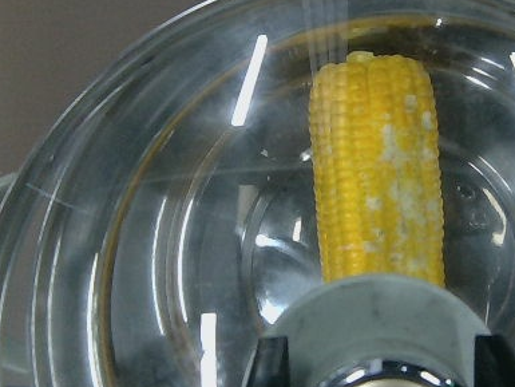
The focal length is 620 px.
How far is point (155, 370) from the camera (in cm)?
22.6
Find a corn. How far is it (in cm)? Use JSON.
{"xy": [372, 109], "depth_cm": 23.2}
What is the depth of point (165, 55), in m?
0.188
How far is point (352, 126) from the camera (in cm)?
23.3
